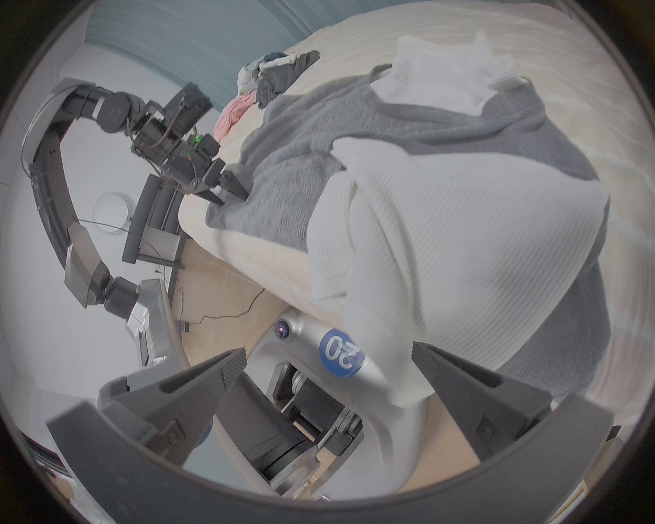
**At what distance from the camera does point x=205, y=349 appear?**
roughly 113.5 cm

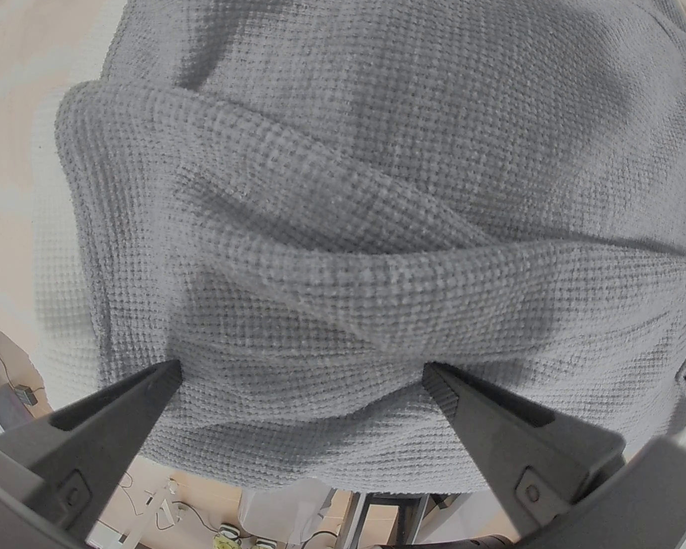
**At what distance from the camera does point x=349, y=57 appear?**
roughly 6.4 cm

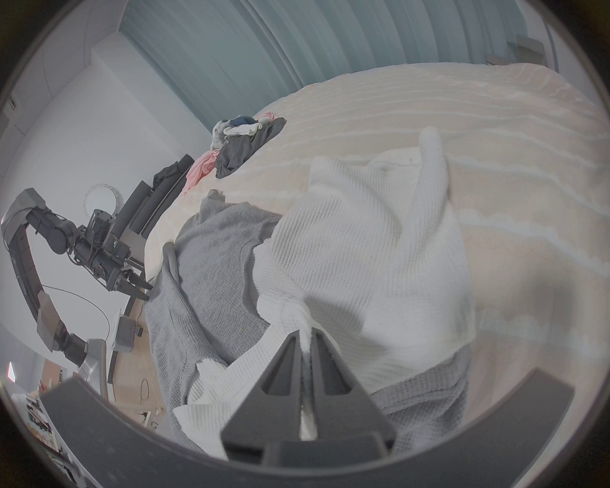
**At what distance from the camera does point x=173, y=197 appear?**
roughly 168.1 cm

